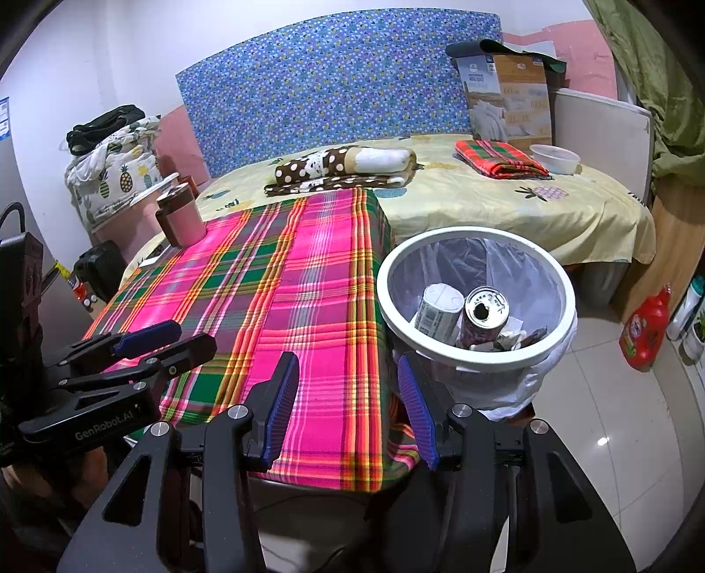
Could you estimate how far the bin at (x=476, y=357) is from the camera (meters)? 0.207
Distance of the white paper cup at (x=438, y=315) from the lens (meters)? 0.270
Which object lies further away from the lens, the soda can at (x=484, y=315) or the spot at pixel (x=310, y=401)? soda can at (x=484, y=315)
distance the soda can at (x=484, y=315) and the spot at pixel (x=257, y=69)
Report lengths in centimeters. 165.2
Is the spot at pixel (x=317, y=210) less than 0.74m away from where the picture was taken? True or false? True.
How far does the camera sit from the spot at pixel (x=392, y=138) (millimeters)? 1333
